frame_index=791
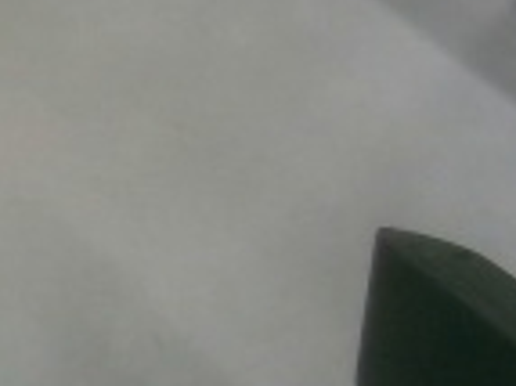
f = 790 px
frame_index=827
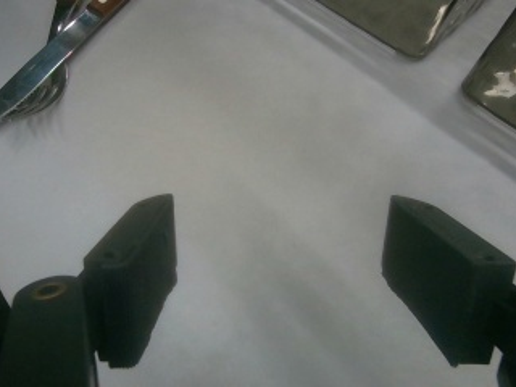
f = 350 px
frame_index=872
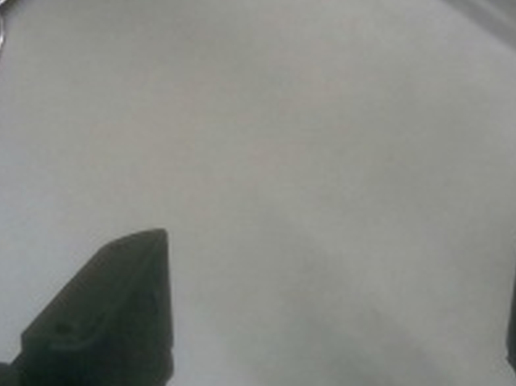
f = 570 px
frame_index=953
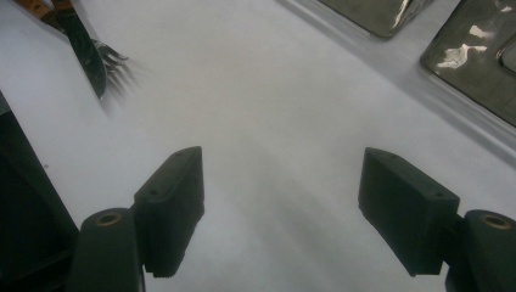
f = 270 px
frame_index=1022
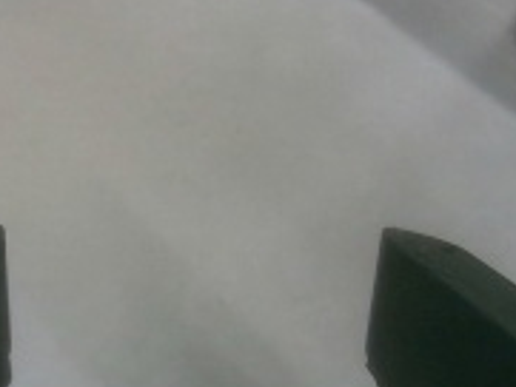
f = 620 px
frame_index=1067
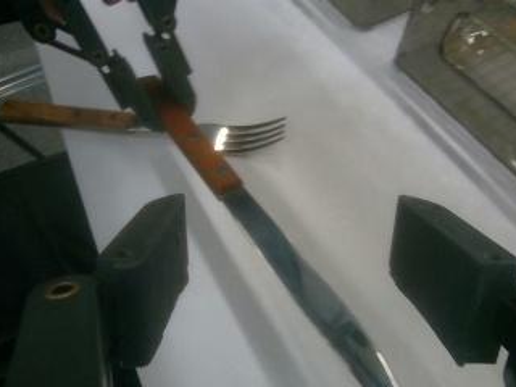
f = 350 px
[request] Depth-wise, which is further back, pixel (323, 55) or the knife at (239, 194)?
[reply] Pixel (323, 55).
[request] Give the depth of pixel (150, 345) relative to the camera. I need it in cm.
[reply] 7.2cm.
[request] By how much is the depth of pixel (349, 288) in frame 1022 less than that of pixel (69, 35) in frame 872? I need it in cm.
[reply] 5.2cm.
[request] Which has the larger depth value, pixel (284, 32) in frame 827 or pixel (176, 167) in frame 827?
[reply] Pixel (284, 32) in frame 827.
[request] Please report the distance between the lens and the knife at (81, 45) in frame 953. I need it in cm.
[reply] 19.7cm.
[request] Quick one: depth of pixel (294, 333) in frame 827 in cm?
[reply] 14.8cm.
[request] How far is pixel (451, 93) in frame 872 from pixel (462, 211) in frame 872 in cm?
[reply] 4.5cm.
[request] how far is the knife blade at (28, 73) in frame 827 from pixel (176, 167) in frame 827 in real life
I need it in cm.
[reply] 10.9cm.
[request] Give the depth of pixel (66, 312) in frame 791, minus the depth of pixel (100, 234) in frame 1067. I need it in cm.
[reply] -4.4cm.
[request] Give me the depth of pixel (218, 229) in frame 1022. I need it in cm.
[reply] 16.9cm.
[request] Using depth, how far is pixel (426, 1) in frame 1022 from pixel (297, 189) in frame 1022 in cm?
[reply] 8.1cm.
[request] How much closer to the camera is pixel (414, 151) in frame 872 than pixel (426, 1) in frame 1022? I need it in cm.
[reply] 3.0cm.
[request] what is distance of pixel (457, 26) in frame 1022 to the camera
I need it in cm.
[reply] 21.0cm.
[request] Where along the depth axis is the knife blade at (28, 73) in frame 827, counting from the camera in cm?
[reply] 19.9cm.
